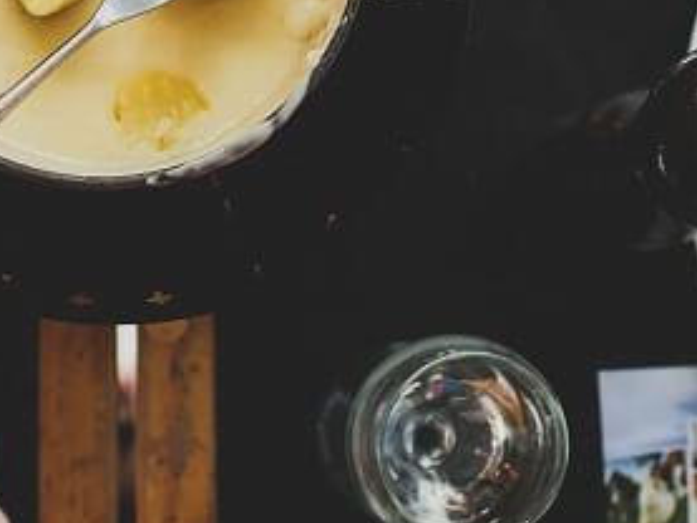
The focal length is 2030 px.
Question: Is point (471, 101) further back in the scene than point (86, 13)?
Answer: yes

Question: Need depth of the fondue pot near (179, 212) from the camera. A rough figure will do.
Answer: 78 cm or so.

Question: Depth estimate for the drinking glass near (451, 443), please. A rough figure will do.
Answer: 85 cm.

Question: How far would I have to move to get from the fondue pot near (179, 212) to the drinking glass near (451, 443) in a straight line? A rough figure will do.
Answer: Somewhere around 17 cm.

